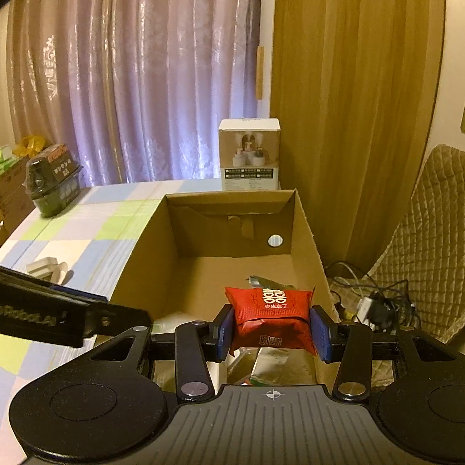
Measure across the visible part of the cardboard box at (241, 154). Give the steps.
True size ~ 12.8 cm
Opposite edges: (219, 154), (278, 154)
Apparent size = 278 - 219 = 59 px
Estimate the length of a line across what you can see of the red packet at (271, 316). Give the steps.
True size ~ 3.2 cm
Opposite edges: (270, 346), (272, 289)
Apparent size = sqrt((272 - 270)**2 + (346 - 289)**2) = 57 px
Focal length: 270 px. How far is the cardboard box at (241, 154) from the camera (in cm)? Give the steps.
Distance = focal length * true size / apparent size = 270 * 12.8 / 59 = 58.6 cm
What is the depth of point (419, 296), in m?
0.664
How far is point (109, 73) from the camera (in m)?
1.074
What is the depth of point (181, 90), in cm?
126.9
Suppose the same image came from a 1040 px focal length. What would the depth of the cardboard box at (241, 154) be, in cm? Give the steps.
Distance = focal length * true size / apparent size = 1040 * 12.8 / 59 = 225.6 cm
